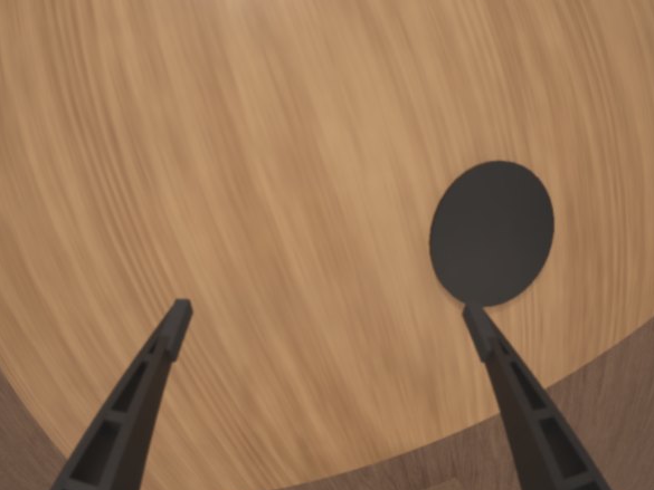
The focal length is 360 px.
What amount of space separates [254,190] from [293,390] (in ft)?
0.422

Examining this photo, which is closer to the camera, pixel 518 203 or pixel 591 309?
pixel 518 203

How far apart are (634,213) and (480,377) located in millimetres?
187

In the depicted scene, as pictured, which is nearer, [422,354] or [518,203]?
[518,203]

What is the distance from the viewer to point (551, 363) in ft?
0.801

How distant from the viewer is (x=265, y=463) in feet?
0.774

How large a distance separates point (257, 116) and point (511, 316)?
0.207 m

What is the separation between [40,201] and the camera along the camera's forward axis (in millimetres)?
167

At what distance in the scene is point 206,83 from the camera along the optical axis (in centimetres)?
16.5

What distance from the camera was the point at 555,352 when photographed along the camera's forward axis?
241mm

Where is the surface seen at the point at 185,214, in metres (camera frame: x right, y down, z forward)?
(-0.076, -0.016, 0.182)

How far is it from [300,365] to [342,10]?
0.207 meters

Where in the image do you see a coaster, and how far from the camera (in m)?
(491, 232), 0.201 m

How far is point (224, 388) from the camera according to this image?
21.3cm

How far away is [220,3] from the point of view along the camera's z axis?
6.05 inches

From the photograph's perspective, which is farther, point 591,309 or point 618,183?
point 591,309

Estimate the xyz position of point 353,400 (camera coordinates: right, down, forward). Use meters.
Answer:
(0.018, 0.105, 0.227)

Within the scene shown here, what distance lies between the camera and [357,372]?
22.0 centimetres
